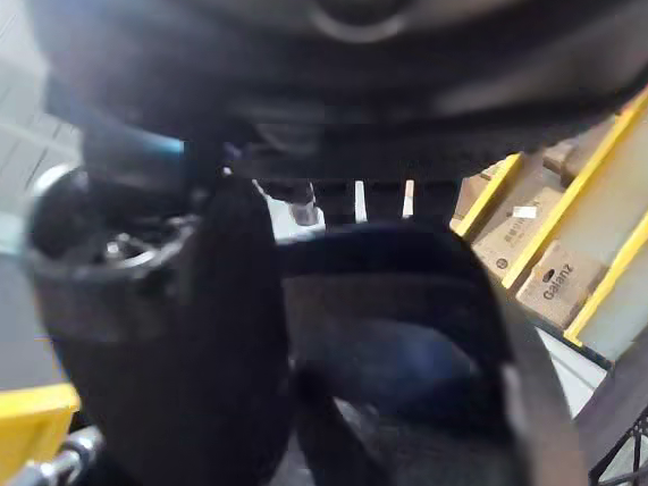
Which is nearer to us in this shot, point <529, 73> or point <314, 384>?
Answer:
point <529, 73>
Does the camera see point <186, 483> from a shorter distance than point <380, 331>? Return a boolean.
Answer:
True
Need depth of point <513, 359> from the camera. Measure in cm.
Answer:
7.9
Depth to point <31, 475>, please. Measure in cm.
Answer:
8.4
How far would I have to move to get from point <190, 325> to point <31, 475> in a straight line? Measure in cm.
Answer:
7.5
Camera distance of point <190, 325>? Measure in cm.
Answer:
5.5
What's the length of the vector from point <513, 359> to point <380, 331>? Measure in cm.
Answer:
3.3
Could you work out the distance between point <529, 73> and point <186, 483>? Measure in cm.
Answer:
9.3
